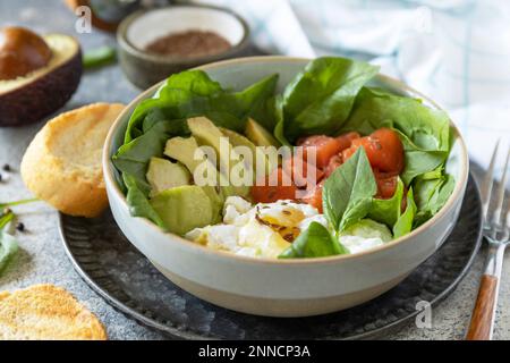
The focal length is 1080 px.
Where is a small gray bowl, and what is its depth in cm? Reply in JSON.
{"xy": [167, 25], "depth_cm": 79.1}
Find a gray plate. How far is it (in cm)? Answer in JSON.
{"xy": [223, 323], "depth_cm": 54.1}
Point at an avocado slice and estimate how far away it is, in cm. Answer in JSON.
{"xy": [192, 165], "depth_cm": 58.5}
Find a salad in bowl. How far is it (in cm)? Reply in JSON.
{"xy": [285, 162], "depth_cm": 60.4}
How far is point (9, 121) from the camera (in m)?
0.705
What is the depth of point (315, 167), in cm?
60.0
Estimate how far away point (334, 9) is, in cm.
76.2
